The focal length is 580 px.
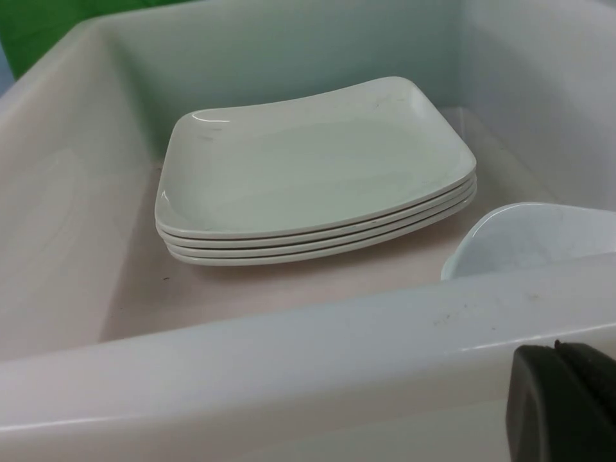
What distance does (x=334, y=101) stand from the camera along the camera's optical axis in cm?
56.9

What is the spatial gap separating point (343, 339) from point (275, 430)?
2.4 cm

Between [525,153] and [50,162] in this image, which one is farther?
[525,153]

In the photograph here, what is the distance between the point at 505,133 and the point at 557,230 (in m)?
0.218

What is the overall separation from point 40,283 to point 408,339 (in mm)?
269

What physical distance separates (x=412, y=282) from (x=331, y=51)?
288 millimetres

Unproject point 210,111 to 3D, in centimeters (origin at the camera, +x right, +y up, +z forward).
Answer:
(-9.3, 11.5, 56.6)

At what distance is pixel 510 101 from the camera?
19.23 inches

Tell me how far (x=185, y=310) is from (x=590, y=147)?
29.0cm

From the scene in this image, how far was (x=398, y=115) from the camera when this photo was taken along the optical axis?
524 millimetres

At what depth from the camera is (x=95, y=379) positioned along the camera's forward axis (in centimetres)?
13.2

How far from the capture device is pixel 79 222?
0.397 metres

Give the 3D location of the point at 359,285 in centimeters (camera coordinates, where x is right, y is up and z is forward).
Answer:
(3.4, -3.6, 37.6)

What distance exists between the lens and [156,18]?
1.785 ft

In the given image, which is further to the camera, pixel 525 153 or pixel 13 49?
pixel 13 49

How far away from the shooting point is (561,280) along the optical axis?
13.2 cm

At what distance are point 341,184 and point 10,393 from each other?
34.1 cm

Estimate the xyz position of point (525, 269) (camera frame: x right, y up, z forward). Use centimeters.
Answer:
(5.3, -1.0, 14.0)

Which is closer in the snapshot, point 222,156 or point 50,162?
point 50,162

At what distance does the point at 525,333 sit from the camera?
12.2 centimetres

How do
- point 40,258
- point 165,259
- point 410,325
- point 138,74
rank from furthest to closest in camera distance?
point 138,74, point 165,259, point 40,258, point 410,325

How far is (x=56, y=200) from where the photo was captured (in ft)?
1.230

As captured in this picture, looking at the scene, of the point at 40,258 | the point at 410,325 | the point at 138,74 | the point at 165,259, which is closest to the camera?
the point at 410,325
